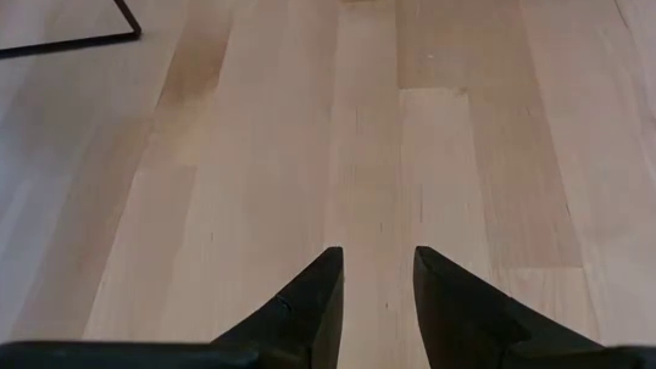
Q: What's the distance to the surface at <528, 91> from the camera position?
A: 26.2 centimetres.
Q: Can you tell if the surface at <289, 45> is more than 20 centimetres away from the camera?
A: Yep.
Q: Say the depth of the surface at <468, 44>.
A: 29.2 centimetres.
